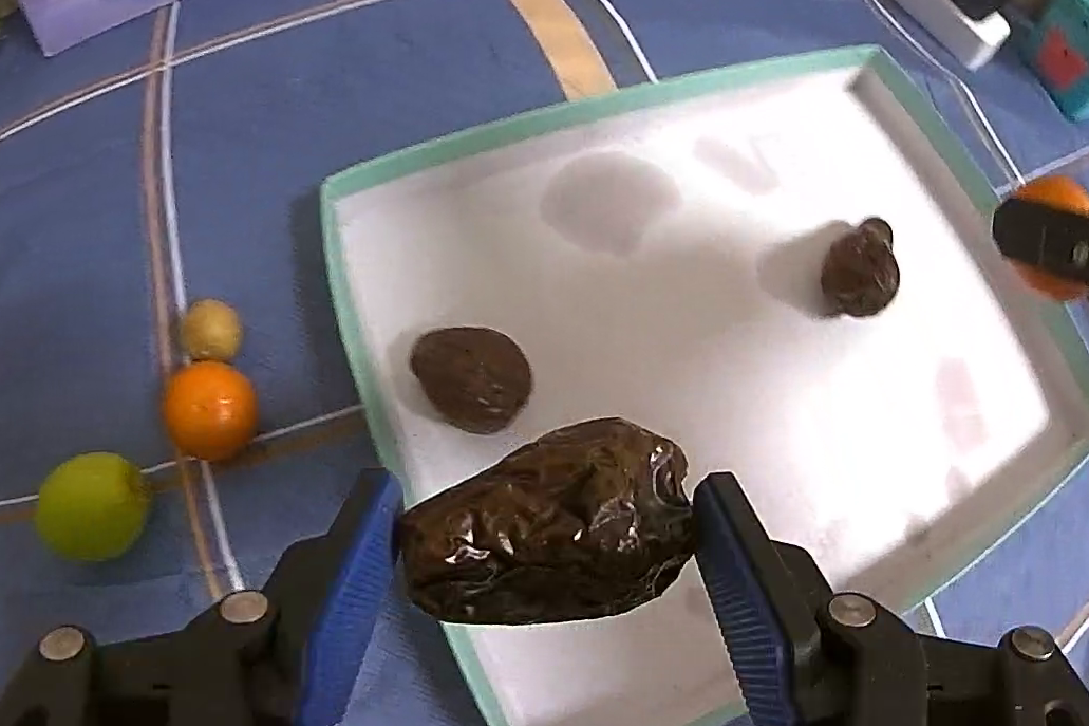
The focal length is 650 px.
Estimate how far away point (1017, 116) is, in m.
0.32
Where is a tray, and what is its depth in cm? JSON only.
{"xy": [643, 237], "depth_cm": 26.5}
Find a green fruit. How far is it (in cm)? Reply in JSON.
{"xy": [92, 503], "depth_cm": 17.9}
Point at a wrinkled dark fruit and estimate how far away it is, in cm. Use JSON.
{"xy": [579, 527], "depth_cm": 10.0}
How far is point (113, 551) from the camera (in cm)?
18.3
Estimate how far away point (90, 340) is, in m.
0.23
